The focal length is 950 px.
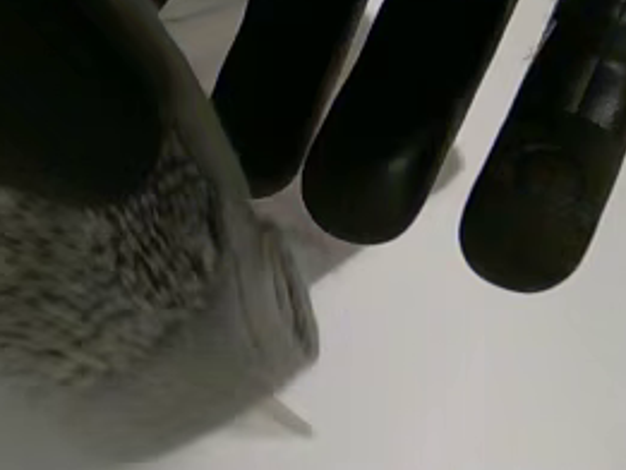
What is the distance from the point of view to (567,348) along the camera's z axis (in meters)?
0.451

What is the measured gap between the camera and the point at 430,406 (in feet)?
1.190

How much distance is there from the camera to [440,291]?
396mm

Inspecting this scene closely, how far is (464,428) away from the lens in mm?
372

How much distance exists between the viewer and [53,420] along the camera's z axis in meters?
0.250

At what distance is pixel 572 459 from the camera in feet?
1.378
